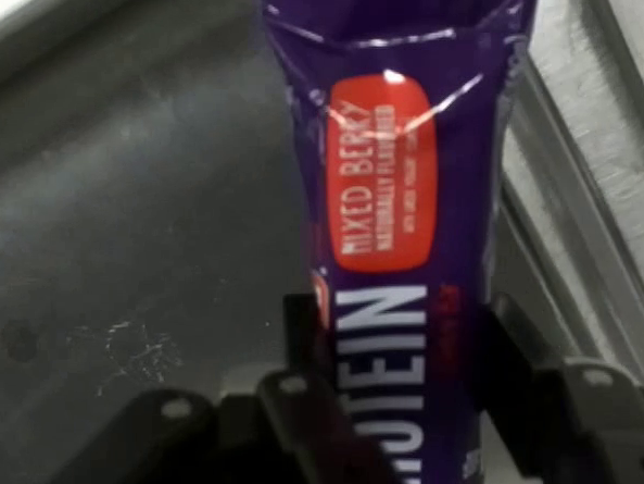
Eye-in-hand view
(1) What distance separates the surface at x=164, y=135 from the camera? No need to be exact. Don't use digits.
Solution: Thirty-seven centimetres.
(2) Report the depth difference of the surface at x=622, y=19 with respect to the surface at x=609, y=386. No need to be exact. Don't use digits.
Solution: Thirteen centimetres.
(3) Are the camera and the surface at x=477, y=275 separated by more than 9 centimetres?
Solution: Yes.
